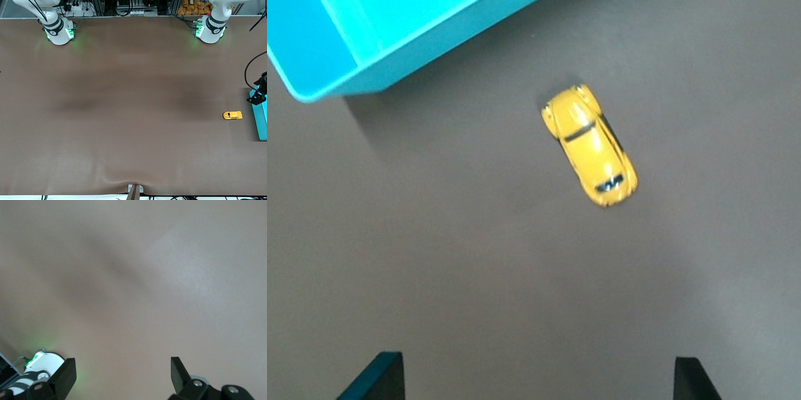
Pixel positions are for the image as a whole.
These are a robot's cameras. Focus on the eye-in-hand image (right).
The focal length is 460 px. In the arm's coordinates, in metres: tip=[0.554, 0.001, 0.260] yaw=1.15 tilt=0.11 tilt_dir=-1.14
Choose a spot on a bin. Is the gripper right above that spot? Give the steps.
Bin: pixel (303, 28)
Going straight down, the gripper lands at: (579, 224)
Offset right in the picture ~ -0.215 m
Offset up in the picture ~ 0.174 m
Picture right, in the arm's axes = (cos(yaw), sin(yaw)) = (cos(1.15), sin(1.15)) = (0.408, 0.913)
Picture up, in the arm's axes = (-sin(yaw), cos(yaw)) = (-0.913, 0.408)
Move = offset right * picture right + offset up * picture up = -0.215 * (0.408, 0.913) + 0.174 * (-0.913, 0.408) = (-0.247, -0.125) m
New position = tip + move = (0.554, 0.001) + (-0.247, -0.125) = (0.307, -0.124) m
Length of the move = sqrt((-0.247)**2 + (-0.125)**2) = 0.277 m
Lined up (within 0.02 m)? 0.277 >= 0.02, so no
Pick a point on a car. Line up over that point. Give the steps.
Car: pixel (592, 143)
Going straight down, the gripper lands at: (579, 224)
Offset right in the picture ~ 0.015 m
Offset up in the picture ~ 0.077 m
Picture right, in the arm's axes = (cos(yaw), sin(yaw)) = (cos(1.15), sin(1.15)) = (0.408, 0.913)
Picture up, in the arm's axes = (-sin(yaw), cos(yaw)) = (-0.913, 0.408)
Move = offset right * picture right + offset up * picture up = 0.015 * (0.408, 0.913) + 0.077 * (-0.913, 0.408) = (-0.064, 0.045) m
New position = tip + move = (0.554, 0.001) + (-0.064, 0.045) = (0.490, 0.046) m
Length of the move = sqrt((-0.064)**2 + 0.045**2) = 0.078 m
Lined up before the move (within 0.02 m)? 0.078 >= 0.02, so no
